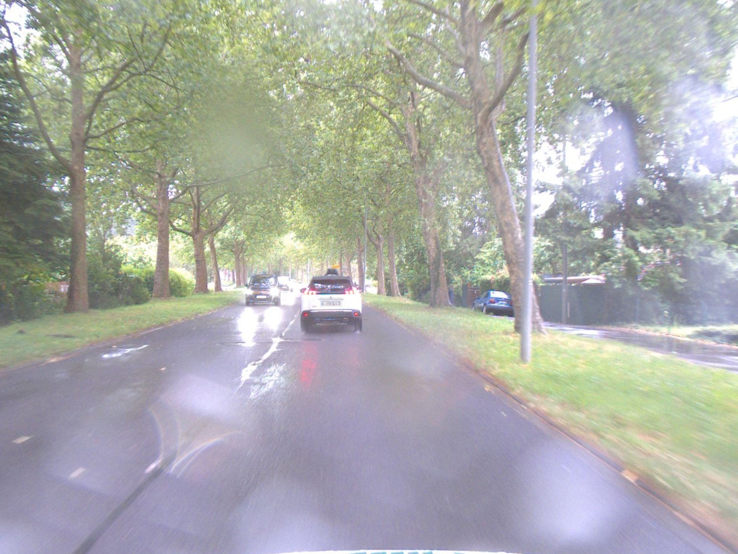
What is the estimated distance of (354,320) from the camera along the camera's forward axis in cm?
2064

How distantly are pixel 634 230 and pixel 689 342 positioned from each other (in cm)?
1020

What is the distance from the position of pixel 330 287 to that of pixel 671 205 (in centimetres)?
1555

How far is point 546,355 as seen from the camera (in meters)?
13.6

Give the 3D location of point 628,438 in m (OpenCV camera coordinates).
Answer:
(2.35, 1.39, 6.80)

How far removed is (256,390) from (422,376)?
9.06ft

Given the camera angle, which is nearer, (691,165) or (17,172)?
(17,172)

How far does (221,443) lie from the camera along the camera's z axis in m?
7.01

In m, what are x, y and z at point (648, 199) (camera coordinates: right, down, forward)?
(10.95, -2.88, 29.40)

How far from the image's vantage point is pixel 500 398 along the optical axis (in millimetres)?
9656

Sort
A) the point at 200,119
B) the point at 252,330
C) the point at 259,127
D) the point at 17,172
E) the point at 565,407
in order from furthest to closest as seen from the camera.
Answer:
the point at 259,127
the point at 200,119
the point at 17,172
the point at 252,330
the point at 565,407

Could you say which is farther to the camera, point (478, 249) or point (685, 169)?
point (478, 249)

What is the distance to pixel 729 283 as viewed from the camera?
31.2m

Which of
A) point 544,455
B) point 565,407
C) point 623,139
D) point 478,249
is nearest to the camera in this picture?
point 544,455

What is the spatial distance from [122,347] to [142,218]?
4699cm

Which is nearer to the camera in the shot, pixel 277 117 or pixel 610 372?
pixel 610 372

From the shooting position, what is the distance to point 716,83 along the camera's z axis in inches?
544

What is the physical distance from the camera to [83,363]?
1348cm

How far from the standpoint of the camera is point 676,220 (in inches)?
1129

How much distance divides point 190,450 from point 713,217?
28.8 meters

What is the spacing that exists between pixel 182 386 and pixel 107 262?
4039 cm

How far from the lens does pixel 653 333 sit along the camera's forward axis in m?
25.4

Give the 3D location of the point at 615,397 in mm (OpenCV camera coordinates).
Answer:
(2836, 1319, 8672)
